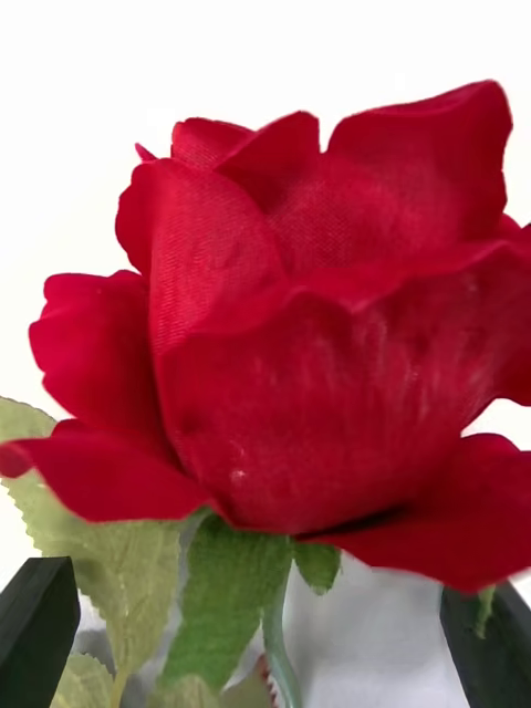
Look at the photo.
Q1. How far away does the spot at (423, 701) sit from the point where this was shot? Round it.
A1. about 10 cm

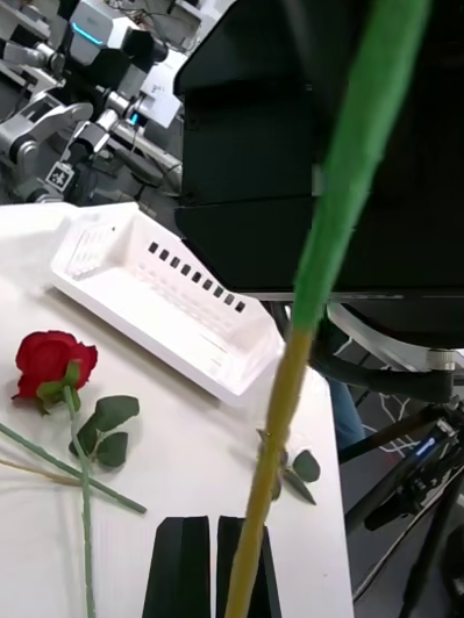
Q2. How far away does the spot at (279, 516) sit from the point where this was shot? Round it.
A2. about 54 cm

